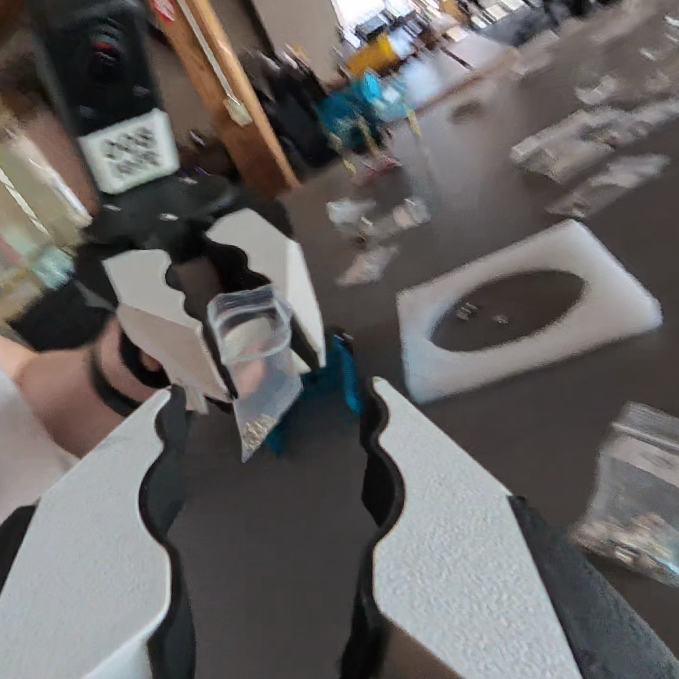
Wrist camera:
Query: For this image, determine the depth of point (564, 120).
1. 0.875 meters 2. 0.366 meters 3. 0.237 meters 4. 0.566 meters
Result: 4
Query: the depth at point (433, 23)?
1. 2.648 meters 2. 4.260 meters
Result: 2
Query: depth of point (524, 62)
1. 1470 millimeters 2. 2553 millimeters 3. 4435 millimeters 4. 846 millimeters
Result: 4
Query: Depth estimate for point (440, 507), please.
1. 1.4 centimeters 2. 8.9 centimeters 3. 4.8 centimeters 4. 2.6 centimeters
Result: 2
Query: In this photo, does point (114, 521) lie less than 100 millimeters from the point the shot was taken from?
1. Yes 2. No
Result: 1
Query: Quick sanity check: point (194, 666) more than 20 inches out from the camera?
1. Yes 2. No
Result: 2
